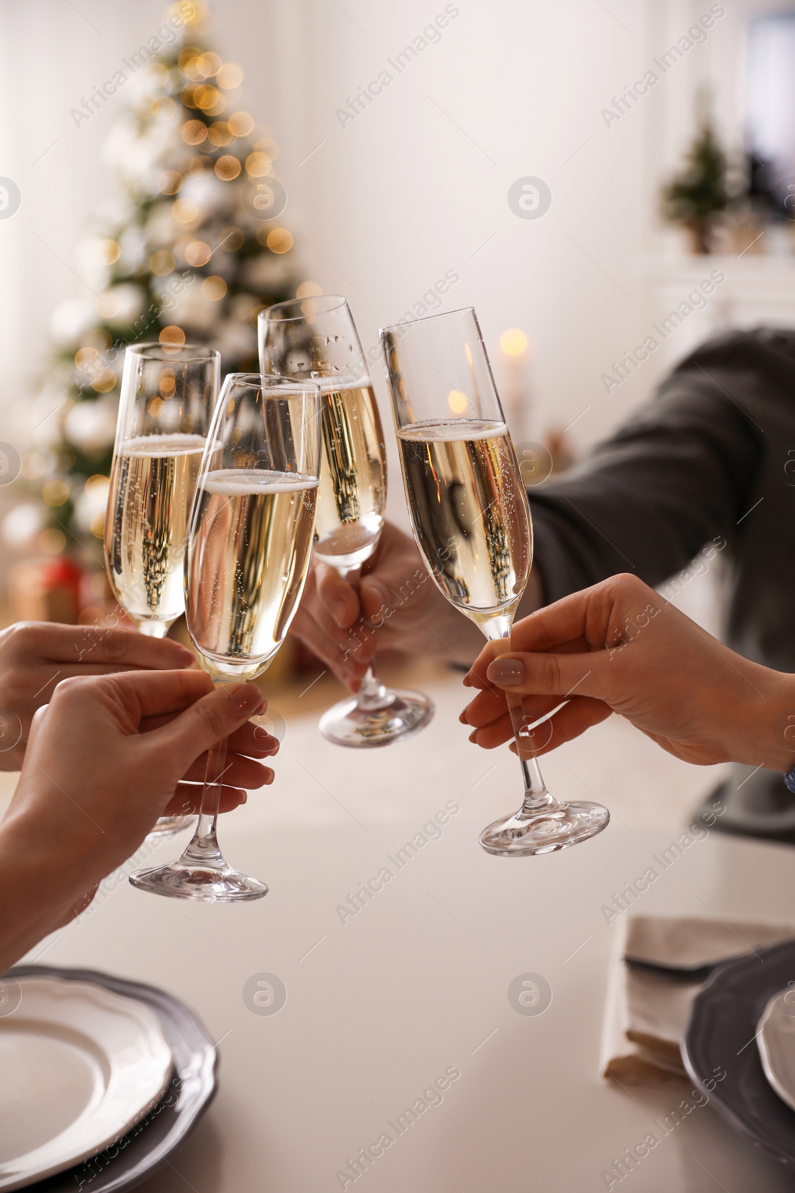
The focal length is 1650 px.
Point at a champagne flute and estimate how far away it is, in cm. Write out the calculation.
Pixel: (476, 531)
Edges: (423, 321), (547, 851)
Size in pixels = sqrt((547 - 423)^2 + (851 - 321)^2) = 544 px
Physical size: about 22.0 cm
Depth = focal length * physical size / size in pixels = 1650 * 22.0 / 544 = 66.7 cm
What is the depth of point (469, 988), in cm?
73.7
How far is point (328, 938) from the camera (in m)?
0.780
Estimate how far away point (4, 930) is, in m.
0.627
